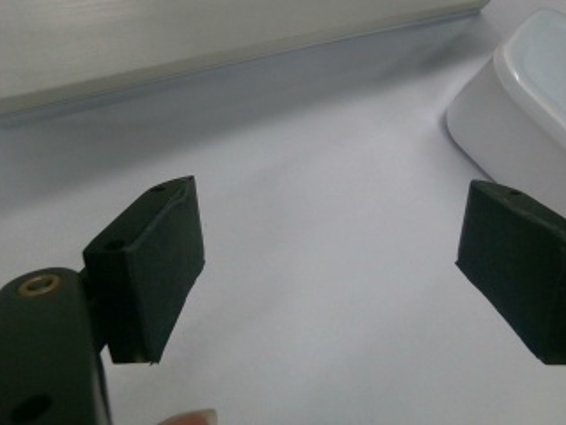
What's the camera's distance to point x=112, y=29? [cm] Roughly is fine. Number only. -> 20
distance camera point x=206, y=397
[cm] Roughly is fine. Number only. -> 16
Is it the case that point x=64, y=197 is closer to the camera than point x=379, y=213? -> yes
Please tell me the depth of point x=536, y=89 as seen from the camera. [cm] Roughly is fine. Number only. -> 20
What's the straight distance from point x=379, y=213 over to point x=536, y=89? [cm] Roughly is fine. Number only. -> 11
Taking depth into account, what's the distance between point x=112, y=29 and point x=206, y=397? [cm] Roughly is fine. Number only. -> 18
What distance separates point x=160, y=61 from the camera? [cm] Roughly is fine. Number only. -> 20
